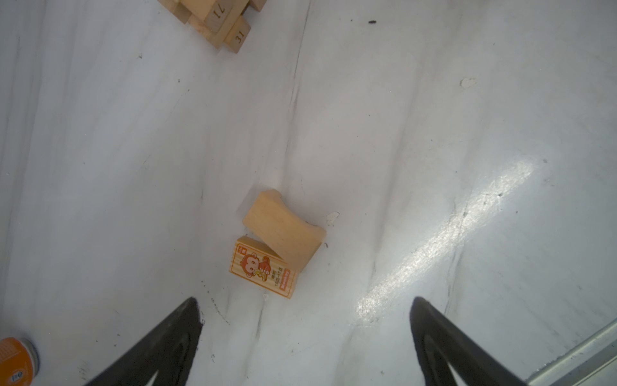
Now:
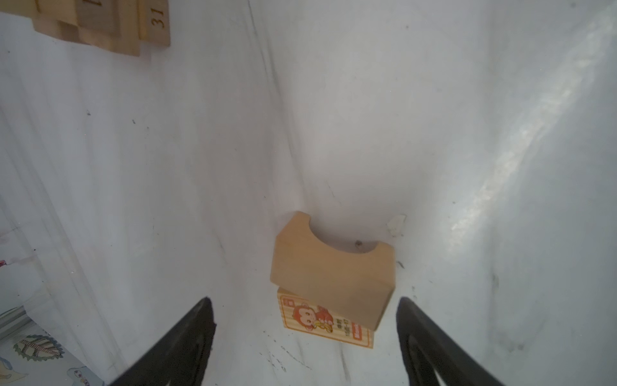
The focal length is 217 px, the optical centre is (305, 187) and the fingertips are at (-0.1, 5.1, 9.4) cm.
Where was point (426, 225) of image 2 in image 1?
[348, 223]
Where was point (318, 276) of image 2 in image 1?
[277, 226]
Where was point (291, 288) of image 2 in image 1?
[254, 234]
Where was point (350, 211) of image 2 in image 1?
[308, 200]
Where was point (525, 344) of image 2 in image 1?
[380, 318]
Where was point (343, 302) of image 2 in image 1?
[287, 248]
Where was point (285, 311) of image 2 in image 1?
[235, 257]
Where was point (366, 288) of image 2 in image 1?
[304, 240]
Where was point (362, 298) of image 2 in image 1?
[299, 247]
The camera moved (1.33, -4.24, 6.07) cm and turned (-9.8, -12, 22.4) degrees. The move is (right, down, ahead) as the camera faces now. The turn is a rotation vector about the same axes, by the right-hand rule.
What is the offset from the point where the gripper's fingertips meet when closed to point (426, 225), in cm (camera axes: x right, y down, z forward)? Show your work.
Match in image 1: (348, 223)
Lens distortion: small
Corrected for the turn = (348, 223) rotated by (9.8, 12, -22.4) degrees = (401, 158)
Shift in y = 158 - 225 = -67 px
Pixels from centre = 158 - 187 = -29 px
Depth = (focal length · move down - pixels from centre · move ahead) / shift = (217 · (-4.24) - (-29) · 6.07) / (-67) = (-920.08 - (-176.03)) / (-67) = -744.05 / (-67) = 11.1 cm
Right of the camera = (x - centre x) · depth / focal length = (426 - 305) · 11.1 / 217 = 6.2 cm
Down from the camera = (y - centre y) · depth / focal length = (225 - 187) · 11.1 / 217 = 1.9 cm
From the fingertips = (right, down, depth) - fingertips = (6.2, 1.9, 11.1) - (-0.1, 5.1, 9.4) = (6.3, -3.2, 1.7) cm
Between the fingers? no
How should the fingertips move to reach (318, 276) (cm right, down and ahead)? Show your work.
Match in image 1: (277, 226)
Lens distortion: small
Corrected for the turn = (277, 226) rotated by (9.8, 12, -22.4) degrees = (331, 188)
Shift in y = 188 - 276 = -88 px
Pixels from centre = 188 - 187 = 1 px
Depth = (focal length · move down - pixels from centre · move ahead) / shift = (217 · (-4.24) - 1 · 6.07) / (-88) = (-920.08 - 6.07) / (-88) = -926.15 / (-88) = 10.5 cm
Right of the camera ≈ 0.6 cm
Down from the camera ≈ 4.1 cm
From the fingertips = (right, down, depth) - fingertips = (0.6, 4.1, 10.5) - (-0.1, 5.1, 9.4) = (0.7, -1.0, 1.1) cm
Between the fingers? maybe
